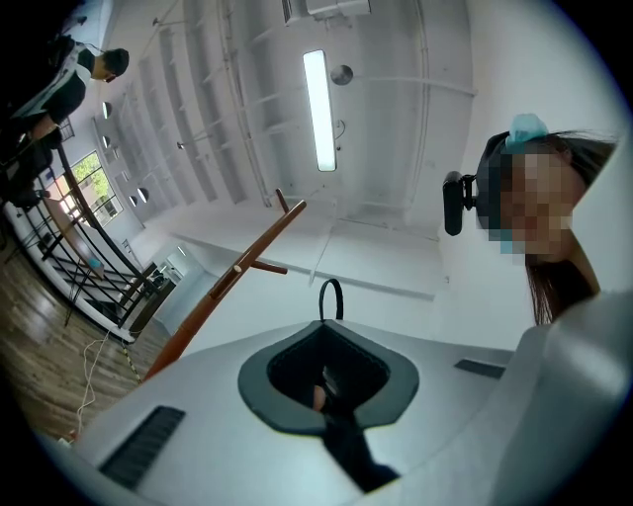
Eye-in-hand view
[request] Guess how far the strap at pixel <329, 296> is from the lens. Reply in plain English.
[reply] The strap at pixel <329, 296> sits about 1.43 meters away.
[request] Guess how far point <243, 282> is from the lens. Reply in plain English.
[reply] Point <243, 282> sits about 1.62 meters away.
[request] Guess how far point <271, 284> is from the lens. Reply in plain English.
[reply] Point <271, 284> sits about 1.58 meters away.
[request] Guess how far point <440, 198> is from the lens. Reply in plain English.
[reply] Point <440, 198> sits about 1.45 meters away.
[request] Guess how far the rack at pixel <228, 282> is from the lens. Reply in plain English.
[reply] The rack at pixel <228, 282> sits about 0.24 meters away.
